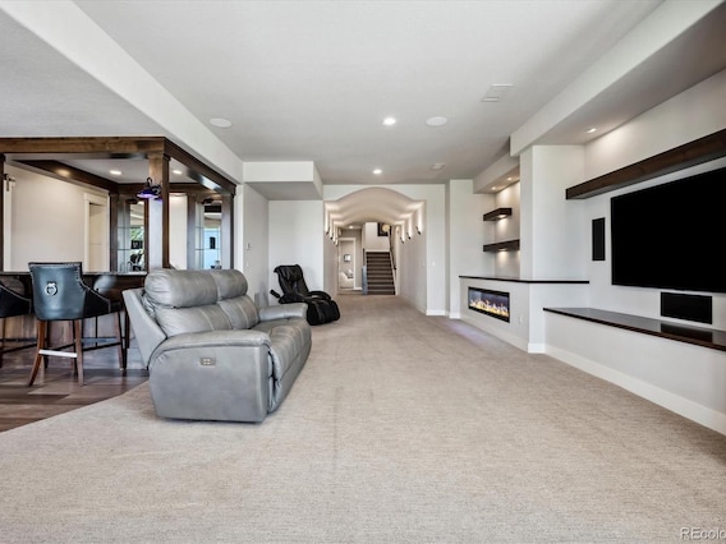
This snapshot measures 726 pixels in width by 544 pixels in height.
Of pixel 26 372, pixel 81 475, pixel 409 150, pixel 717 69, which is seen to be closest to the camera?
pixel 81 475

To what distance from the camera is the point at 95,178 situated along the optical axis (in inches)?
274

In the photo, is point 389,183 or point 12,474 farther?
point 389,183

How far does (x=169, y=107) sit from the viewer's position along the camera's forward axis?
12.6ft

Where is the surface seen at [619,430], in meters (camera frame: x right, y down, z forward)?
(1.57, 0.98, 2.41)

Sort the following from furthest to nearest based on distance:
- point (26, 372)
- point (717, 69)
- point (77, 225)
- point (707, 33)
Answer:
point (77, 225) > point (26, 372) > point (717, 69) > point (707, 33)

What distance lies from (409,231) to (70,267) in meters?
8.54

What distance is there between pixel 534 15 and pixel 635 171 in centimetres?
174

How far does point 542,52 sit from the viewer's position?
315cm

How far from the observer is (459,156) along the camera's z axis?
6.10 m

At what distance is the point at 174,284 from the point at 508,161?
5104 mm

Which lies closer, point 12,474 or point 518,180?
point 12,474

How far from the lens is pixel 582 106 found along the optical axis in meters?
3.59

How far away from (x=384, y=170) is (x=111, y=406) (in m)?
5.51

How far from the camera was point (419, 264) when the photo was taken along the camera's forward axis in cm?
923

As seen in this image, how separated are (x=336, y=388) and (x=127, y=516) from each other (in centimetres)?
180

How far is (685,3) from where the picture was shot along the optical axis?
96.2 inches

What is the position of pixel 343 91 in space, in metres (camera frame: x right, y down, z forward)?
(-0.20, -1.77, 3.76)

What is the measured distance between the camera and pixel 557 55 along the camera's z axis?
126 inches

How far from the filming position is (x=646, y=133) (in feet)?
12.2

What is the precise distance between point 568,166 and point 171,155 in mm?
4668

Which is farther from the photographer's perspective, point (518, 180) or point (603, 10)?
point (518, 180)

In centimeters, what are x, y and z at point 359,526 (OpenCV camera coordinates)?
(-1, 99, 150)
